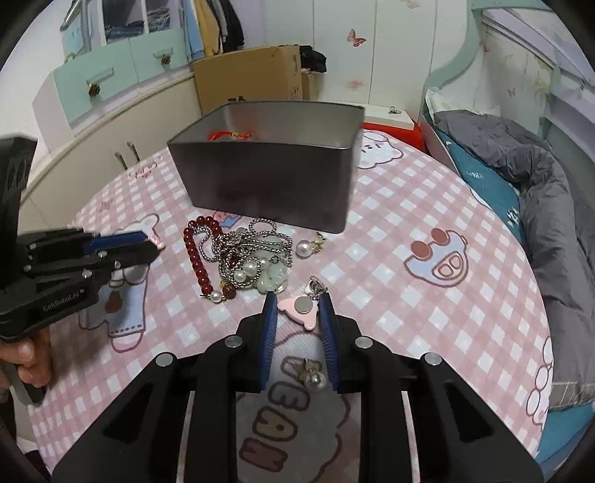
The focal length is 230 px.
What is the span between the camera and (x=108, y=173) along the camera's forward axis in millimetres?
548

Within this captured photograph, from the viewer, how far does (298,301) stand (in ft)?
0.422

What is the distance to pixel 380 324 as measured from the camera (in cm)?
11.9

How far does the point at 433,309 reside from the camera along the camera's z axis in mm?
121

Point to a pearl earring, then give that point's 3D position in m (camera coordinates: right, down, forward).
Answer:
(314,378), at (0.009, 0.069, 0.102)

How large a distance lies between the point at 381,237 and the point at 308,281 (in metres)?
0.064

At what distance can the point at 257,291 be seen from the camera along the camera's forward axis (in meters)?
0.138

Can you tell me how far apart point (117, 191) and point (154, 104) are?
2.334 ft

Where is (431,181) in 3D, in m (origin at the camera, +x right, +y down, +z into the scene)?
(0.137, -0.061, 0.200)

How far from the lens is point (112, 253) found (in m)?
0.119

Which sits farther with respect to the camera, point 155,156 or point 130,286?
point 155,156

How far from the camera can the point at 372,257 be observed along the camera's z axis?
0.149 meters

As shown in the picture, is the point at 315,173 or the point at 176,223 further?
the point at 176,223

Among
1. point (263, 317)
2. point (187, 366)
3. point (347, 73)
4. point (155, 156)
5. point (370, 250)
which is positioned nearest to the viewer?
point (187, 366)

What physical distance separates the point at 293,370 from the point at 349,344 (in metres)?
0.047

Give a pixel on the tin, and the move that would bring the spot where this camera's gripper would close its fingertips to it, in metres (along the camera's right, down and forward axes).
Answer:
(267, 185), offset (-0.020, -0.074, 0.020)

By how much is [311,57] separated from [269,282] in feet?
4.432

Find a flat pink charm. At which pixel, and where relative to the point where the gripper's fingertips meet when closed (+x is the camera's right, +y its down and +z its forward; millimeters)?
(297, 310), offset (-1, 2, -5)

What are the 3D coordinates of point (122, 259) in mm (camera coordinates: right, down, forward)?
(-119, 12, 124)

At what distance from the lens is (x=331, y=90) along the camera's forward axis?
1.317m
